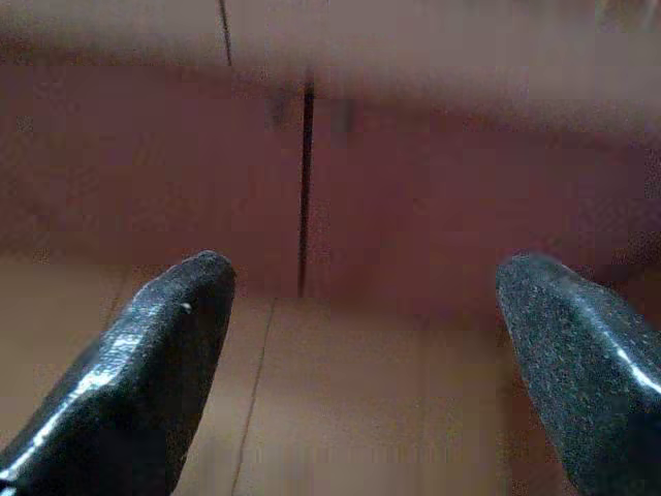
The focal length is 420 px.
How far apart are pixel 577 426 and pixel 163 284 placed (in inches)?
2.98

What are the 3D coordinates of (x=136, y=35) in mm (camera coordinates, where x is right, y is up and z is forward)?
(-96, 102, 205)

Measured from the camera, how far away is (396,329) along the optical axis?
0.805 metres

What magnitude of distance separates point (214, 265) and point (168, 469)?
0.128ft

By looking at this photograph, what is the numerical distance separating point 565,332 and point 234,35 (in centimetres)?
18.8

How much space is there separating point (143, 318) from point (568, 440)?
2.94 inches

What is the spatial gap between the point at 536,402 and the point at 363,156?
29.8cm

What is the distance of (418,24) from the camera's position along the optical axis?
0.577 feet

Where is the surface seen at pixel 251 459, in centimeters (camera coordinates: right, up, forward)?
(-13.3, -35.2, 67.8)

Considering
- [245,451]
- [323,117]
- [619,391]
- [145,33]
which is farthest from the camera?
[245,451]

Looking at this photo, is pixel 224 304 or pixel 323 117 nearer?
pixel 224 304

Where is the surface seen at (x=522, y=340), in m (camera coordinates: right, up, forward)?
(0.040, -0.021, 0.089)

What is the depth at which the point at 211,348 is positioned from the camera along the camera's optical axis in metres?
0.083

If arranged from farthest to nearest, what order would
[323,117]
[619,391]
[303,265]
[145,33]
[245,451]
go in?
[245,451], [303,265], [323,117], [145,33], [619,391]

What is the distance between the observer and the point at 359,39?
0.187m

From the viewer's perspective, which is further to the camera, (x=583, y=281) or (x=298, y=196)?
(x=298, y=196)

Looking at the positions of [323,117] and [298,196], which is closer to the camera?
[323,117]

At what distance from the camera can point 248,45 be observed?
200 mm

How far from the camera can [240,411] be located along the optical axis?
2.335 ft

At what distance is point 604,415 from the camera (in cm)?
6.4

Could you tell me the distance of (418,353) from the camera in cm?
78.7

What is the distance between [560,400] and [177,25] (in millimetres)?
211

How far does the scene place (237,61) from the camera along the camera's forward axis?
0.210 meters
